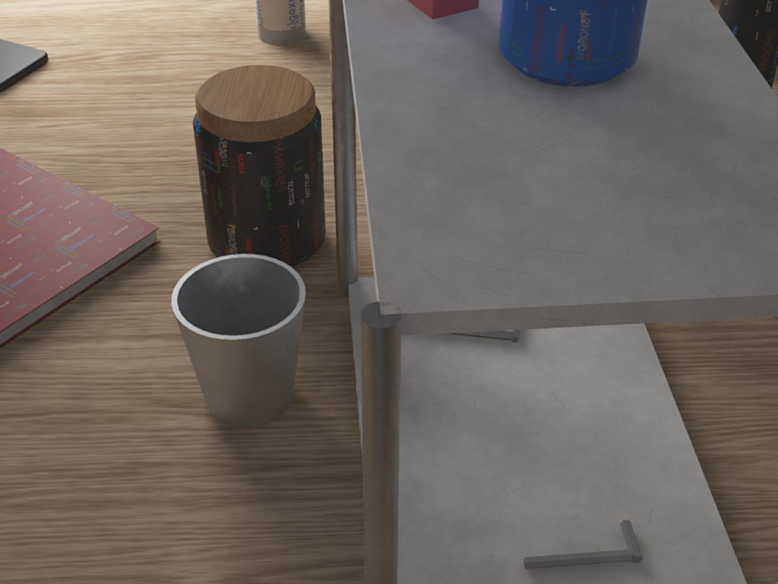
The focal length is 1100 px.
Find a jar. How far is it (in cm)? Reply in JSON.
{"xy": [260, 163], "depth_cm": 69.0}
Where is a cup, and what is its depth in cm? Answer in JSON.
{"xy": [247, 363], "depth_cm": 59.8}
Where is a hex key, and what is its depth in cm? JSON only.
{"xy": [592, 557], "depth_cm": 55.3}
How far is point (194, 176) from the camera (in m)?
0.84
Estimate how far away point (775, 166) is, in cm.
44.2
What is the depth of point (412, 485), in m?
0.60
